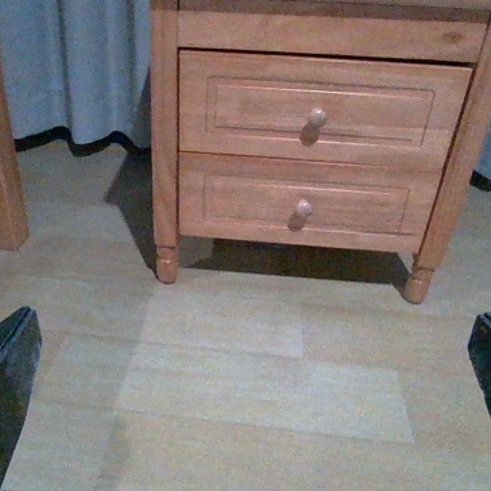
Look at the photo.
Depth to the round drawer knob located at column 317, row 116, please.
70.0 cm.
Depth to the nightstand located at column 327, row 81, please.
68.1 cm.
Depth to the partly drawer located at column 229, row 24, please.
64.7 cm.
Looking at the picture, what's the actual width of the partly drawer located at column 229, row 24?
5.8 cm.
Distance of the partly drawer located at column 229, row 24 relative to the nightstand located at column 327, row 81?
14.2 cm.
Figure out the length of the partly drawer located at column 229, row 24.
36.1 cm.
